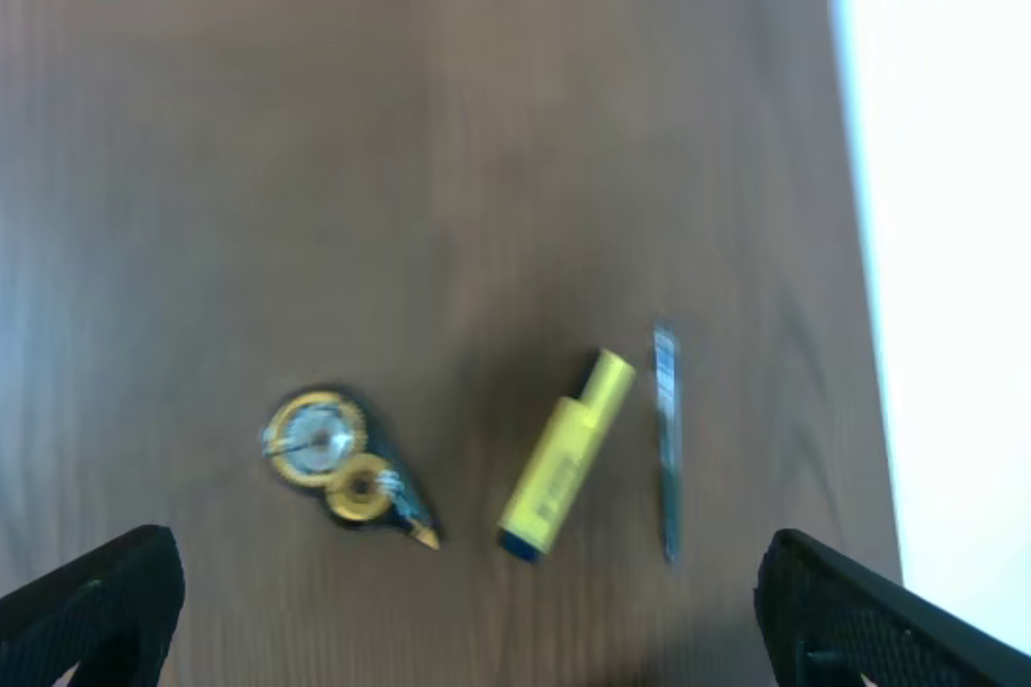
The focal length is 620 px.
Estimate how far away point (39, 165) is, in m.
0.233
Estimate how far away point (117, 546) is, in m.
0.084
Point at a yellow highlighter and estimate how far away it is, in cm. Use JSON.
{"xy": [585, 413], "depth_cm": 32.3}
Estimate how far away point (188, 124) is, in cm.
25.6
